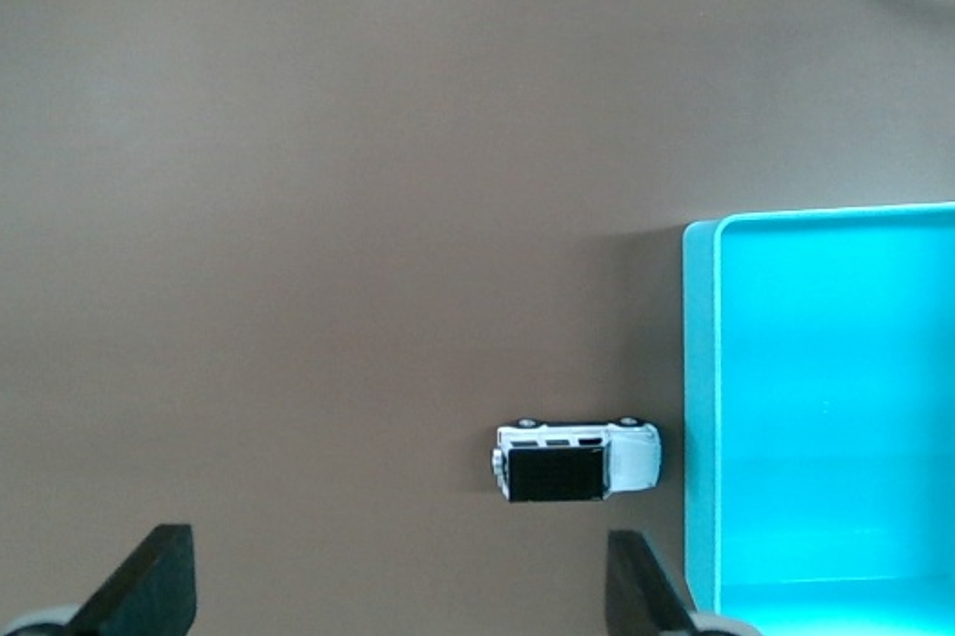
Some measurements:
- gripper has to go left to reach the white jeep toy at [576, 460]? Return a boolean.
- False
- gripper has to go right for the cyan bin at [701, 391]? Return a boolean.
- True
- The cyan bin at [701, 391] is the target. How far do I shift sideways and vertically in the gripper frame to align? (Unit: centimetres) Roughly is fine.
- 19 cm right / 5 cm down.
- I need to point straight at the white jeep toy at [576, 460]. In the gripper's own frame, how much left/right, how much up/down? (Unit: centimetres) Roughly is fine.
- 11 cm right / 11 cm down.
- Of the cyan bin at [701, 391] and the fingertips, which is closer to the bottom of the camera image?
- The fingertips.
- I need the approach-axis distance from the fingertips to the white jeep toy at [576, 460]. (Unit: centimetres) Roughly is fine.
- Around 34 cm.
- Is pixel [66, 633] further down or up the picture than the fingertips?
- Down.
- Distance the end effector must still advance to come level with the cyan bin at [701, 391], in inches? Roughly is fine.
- Around 13 in.
